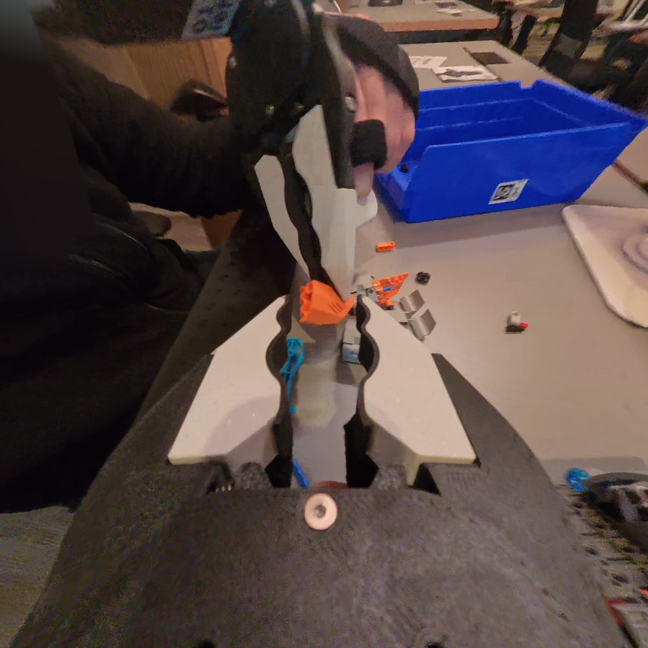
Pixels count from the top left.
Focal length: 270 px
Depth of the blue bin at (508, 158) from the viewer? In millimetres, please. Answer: 326 millimetres
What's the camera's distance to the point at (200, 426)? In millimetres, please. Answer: 69 millimetres
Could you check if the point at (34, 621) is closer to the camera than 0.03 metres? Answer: no
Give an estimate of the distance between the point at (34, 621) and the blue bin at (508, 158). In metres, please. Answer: 0.459 metres
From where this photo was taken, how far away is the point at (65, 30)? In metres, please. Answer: 0.105 metres
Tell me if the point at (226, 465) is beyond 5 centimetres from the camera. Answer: yes
